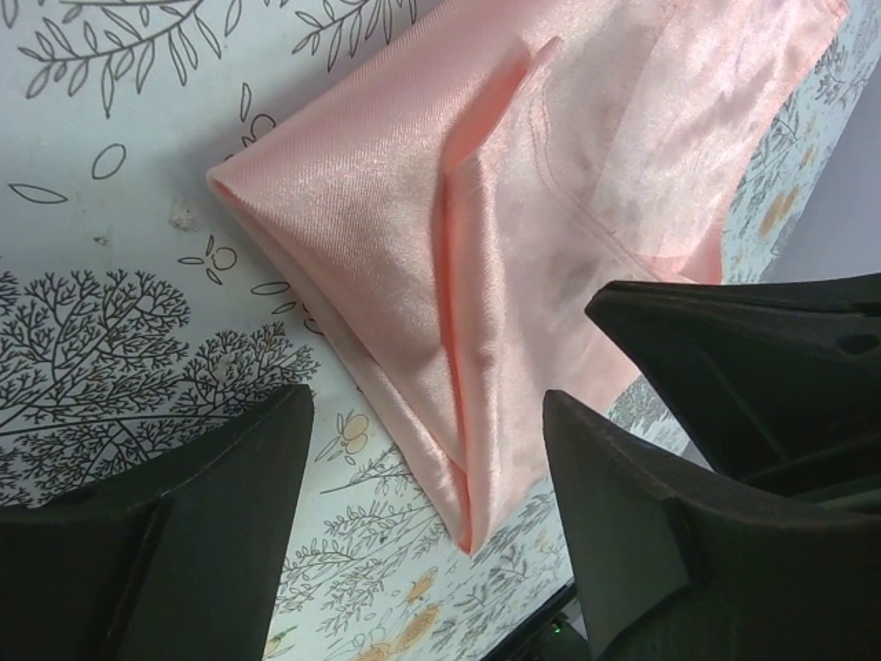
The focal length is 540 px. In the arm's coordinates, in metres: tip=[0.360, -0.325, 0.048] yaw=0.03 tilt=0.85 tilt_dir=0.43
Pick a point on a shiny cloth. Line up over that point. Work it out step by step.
Shiny cloth: at (530, 152)
Spot straight below the gripper: (387, 377)
Offset right in the picture ~ 0.060 m
Offset up in the picture ~ 0.053 m
Picture right, in the arm's axes = (cos(yaw), sin(yaw)) = (cos(0.03), sin(0.03)) = (1.000, 0.030)
Picture up, in the arm's axes = (-sin(yaw), cos(yaw)) = (-0.030, 1.000)
Move = offset right * picture right + offset up * picture up = 0.060 * (1.000, 0.030) + 0.053 * (-0.030, 1.000) = (0.058, 0.055) m
New position = tip + move = (0.360, -0.325) + (0.058, 0.055) = (0.418, -0.270) m
Distance to move = sqrt(0.058**2 + 0.055**2) = 0.080 m
Lined up before moving (within 0.02 m)? 0.080 >= 0.02, so no
